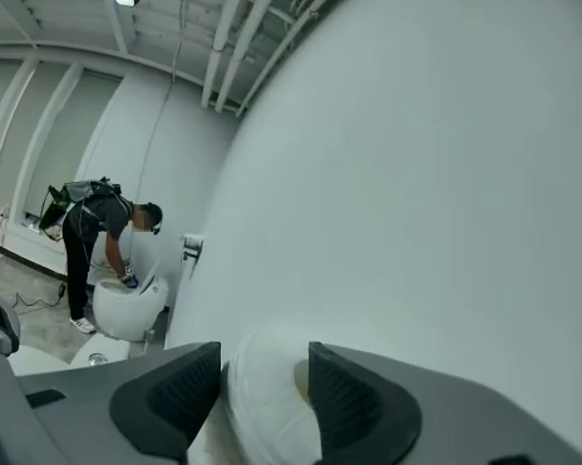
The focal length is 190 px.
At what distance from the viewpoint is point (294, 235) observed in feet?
0.930

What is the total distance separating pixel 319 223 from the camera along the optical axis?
0.244 meters

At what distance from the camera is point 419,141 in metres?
0.158

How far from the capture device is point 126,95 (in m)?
1.511

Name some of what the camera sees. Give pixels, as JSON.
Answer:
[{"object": "person", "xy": [82, 252]}]

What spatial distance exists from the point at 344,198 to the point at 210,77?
6.759 ft

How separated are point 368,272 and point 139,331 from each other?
65.60 inches

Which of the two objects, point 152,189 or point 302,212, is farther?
point 152,189

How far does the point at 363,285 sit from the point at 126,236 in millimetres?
2388

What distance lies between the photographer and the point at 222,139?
209.8 cm

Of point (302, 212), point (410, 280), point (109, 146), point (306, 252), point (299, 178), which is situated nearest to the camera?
point (410, 280)

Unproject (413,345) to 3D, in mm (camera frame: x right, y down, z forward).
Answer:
(85, 73, 106)

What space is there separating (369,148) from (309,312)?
0.201 metres

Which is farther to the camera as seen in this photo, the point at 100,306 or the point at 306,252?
the point at 100,306

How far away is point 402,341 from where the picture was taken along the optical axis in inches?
4.46

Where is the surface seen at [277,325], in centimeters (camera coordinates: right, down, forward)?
(-1.5, 12.3, 23.4)

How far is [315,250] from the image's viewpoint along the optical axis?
231 mm

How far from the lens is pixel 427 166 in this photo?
0.146 meters
